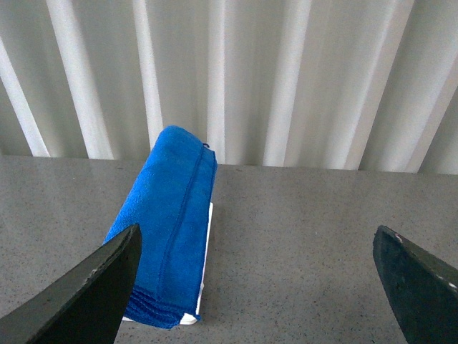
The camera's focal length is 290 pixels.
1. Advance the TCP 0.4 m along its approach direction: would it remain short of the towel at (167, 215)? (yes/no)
no
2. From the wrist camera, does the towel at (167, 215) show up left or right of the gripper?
left
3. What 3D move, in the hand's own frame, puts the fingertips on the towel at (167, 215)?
0.078 m left / 0.132 m down / 0.183 m forward
